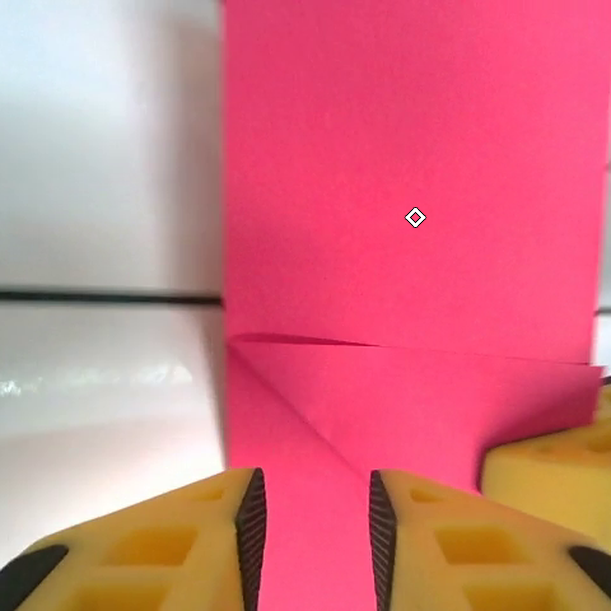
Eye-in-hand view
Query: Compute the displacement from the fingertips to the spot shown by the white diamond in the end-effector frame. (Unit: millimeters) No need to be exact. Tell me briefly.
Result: That's 24 mm right, 37 mm up and 53 mm forward.
